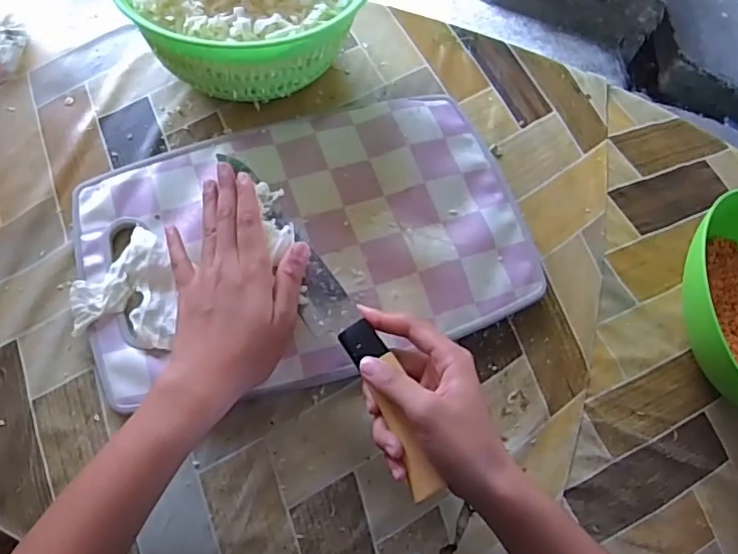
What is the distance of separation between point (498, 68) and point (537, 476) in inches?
15.30

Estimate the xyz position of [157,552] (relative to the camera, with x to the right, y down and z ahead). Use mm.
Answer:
(-135, 192, 381)

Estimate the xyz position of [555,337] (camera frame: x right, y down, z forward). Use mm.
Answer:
(159, 47, 501)

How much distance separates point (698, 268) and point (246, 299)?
36.3 cm

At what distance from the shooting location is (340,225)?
0.498 meters

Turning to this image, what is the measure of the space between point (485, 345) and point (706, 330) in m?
0.190

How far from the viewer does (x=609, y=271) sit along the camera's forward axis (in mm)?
535

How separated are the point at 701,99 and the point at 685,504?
2.371m

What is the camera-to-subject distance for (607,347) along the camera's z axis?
1.658 feet

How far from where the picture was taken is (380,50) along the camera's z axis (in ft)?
1.966

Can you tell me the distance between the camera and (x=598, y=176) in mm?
578

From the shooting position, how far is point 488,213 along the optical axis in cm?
51.5

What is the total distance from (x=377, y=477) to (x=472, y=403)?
0.107 metres

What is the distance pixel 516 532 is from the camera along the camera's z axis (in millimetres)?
353

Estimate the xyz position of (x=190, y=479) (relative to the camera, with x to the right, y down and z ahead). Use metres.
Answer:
(-0.120, 0.143, 0.407)

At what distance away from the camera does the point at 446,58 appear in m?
0.605

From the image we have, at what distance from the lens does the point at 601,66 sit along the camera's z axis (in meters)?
2.157
